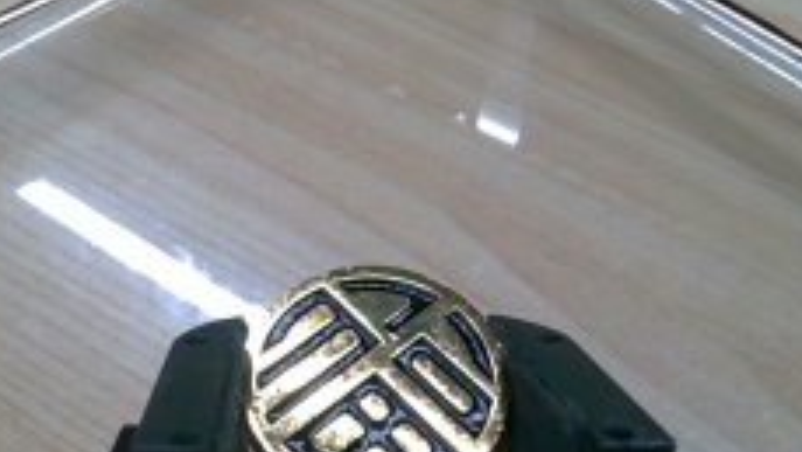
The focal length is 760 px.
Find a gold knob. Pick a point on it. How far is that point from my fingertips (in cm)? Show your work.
Where the fingertips would meet: pixel (359, 380), depth: about 11.2 cm
Gold knob: pixel (376, 352), depth: about 9.2 cm
Forward = object depth - fingertip depth = 9.2 - 11.2 = -2.0 cm
Right of the fingertips: about 0.0 cm
Down from the fingertips: about -0.5 cm
Straight-line distance = sqrt(forward^2 + right^2 + down^2) = sqrt((-2.0)^2 + 0.0^2 + (-0.5)^2) = 2.1 cm
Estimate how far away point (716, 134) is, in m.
0.168
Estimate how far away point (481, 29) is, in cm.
18.6
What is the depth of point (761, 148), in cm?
16.6
